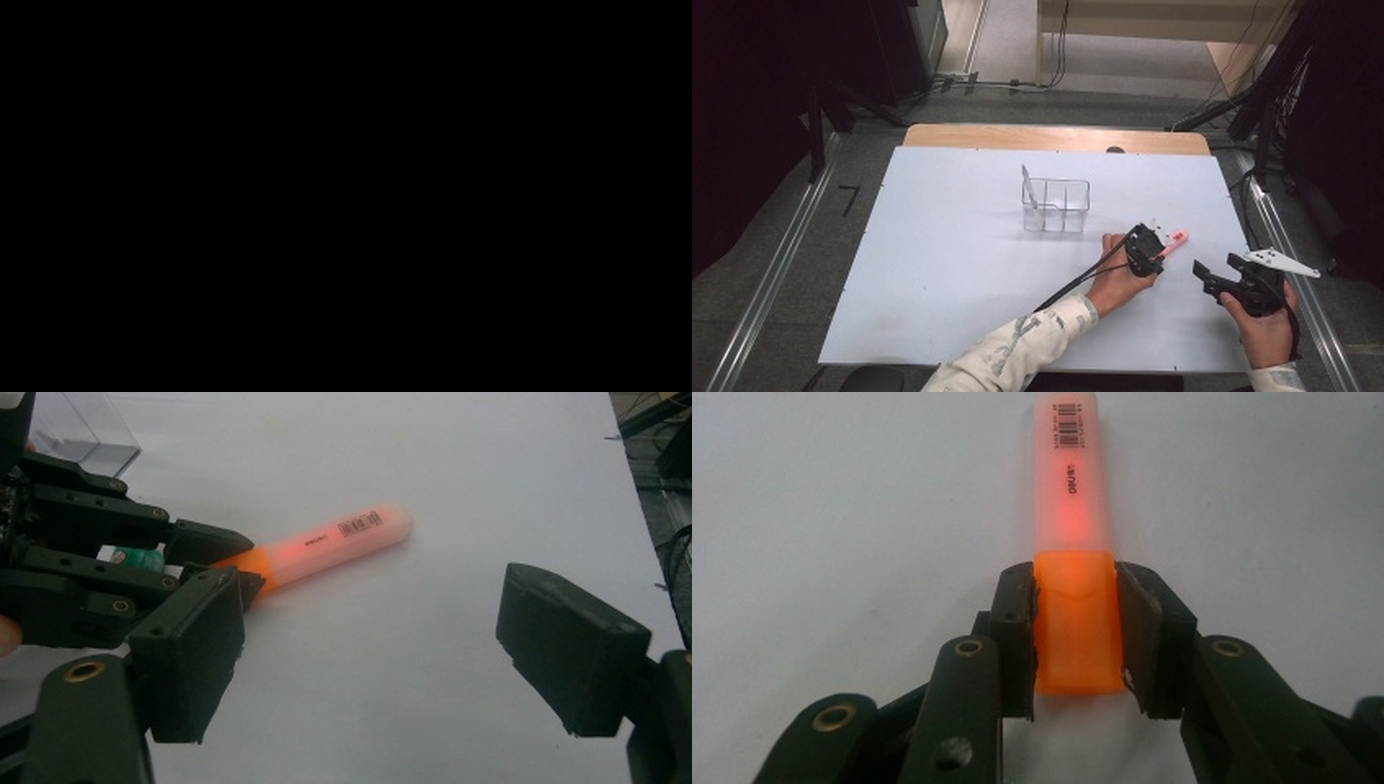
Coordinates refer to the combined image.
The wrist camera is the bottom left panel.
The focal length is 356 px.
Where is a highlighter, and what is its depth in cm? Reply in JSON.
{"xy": [343, 537], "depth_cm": 18.8}
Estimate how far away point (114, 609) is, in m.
0.125
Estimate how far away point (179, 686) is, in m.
0.067
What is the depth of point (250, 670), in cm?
16.7
